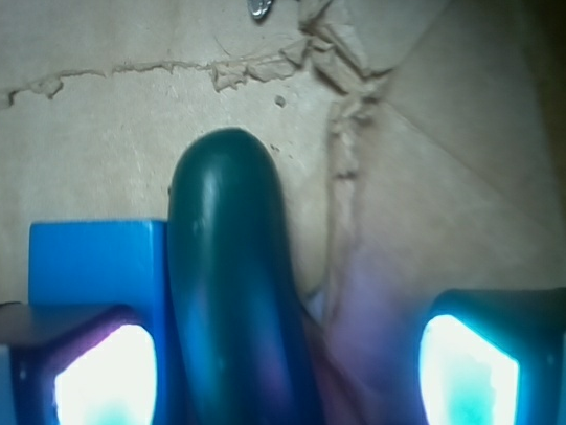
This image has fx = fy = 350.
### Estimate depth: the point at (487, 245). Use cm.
8 cm

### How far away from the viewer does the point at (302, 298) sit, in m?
0.08 m

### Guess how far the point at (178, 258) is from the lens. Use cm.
7 cm

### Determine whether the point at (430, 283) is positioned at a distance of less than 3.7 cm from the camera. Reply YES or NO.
NO

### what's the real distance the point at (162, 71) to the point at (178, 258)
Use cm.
5 cm

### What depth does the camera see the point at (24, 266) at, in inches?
3 in

